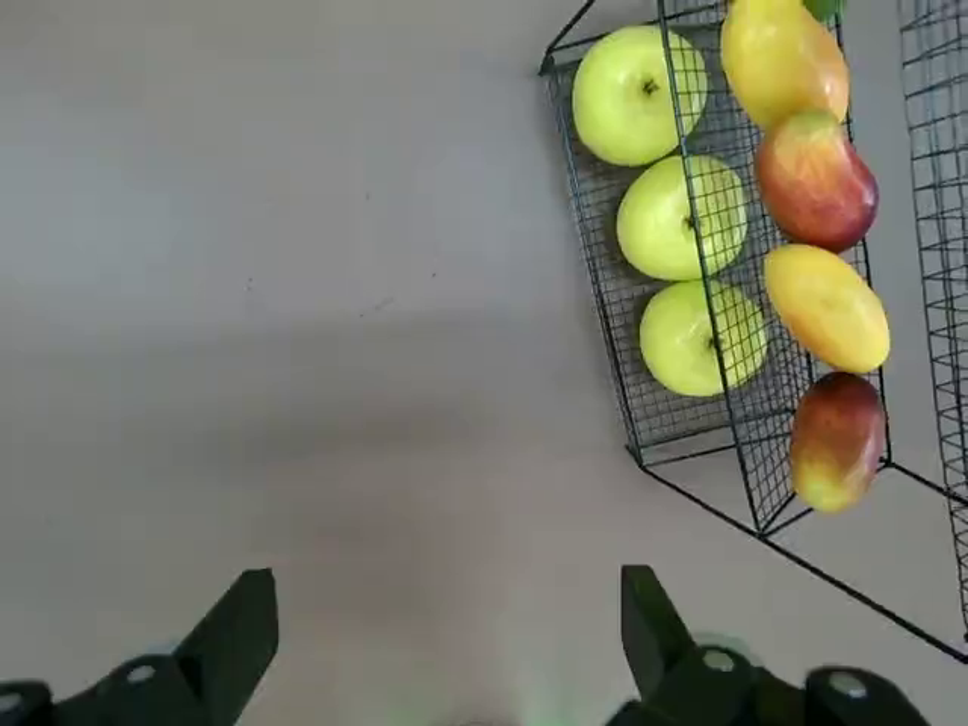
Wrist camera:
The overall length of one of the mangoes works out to 4.4 inches.
